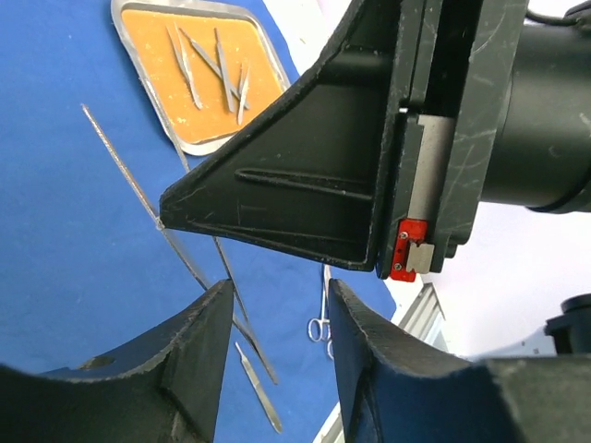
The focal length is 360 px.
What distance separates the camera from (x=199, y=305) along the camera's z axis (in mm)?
113

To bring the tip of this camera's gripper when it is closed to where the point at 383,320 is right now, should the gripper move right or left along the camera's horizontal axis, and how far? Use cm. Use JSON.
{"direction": "right", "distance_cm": 3.1}

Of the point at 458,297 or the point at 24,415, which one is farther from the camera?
the point at 458,297

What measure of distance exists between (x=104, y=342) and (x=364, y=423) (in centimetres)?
28.3

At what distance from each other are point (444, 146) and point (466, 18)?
0.118 ft

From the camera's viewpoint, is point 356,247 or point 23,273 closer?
point 356,247

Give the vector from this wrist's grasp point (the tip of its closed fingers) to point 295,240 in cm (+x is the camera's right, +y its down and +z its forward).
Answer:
(0.6, -1.9, -2.1)

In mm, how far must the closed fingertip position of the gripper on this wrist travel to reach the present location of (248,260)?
288

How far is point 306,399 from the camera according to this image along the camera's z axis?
453 mm

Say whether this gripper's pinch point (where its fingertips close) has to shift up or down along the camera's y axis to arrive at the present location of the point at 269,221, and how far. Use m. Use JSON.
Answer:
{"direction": "up", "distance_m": 0.026}

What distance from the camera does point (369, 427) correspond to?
0.074 meters

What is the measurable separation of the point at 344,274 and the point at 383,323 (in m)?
0.492

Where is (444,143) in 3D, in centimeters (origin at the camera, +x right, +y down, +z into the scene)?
(3.9, -2.2, 9.7)

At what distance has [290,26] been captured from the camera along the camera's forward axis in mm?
655

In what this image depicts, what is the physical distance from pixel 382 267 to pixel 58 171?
304mm

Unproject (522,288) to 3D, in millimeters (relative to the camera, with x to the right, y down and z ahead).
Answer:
(464, 134, 749)

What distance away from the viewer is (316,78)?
0.111 meters

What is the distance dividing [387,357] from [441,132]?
60 mm

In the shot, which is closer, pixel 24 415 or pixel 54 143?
pixel 24 415

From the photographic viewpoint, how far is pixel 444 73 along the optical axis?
0.105 m

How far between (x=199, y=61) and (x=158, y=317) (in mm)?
315

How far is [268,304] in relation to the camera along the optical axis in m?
0.441

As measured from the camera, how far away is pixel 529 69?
97mm

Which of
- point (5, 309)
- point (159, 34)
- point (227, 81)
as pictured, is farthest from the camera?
point (227, 81)

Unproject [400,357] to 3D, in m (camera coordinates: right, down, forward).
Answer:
(0.020, 0.027, 0.073)

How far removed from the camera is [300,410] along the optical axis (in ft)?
1.450

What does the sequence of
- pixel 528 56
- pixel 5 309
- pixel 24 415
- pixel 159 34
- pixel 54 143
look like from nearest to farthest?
pixel 24 415 → pixel 528 56 → pixel 5 309 → pixel 54 143 → pixel 159 34
